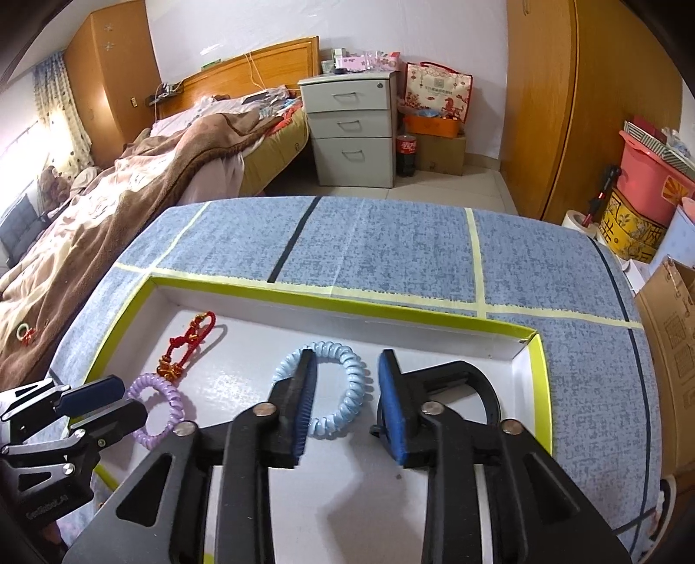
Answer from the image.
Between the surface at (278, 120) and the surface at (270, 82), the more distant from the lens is the surface at (270, 82).
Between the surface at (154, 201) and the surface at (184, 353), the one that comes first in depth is the surface at (184, 353).
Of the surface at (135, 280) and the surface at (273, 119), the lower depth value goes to the surface at (135, 280).
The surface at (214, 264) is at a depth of 22 cm.
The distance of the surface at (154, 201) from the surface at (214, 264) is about 51 cm.
